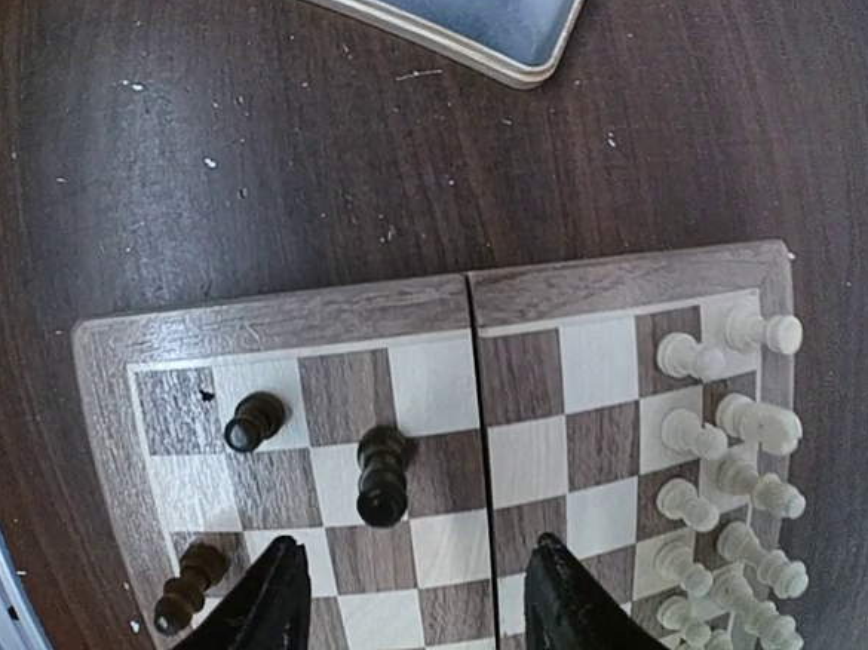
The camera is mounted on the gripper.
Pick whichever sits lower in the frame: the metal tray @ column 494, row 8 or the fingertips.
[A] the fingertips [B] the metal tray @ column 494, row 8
A
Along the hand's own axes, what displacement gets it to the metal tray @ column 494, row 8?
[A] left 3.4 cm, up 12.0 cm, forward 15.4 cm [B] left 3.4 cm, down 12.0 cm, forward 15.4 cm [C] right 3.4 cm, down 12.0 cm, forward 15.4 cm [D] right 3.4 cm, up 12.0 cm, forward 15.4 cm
D
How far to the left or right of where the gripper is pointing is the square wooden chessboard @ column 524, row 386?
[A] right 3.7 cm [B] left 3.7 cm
A
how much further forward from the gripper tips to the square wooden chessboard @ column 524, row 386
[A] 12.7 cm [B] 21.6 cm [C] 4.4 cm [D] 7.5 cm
D
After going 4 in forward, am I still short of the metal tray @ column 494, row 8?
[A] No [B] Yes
B
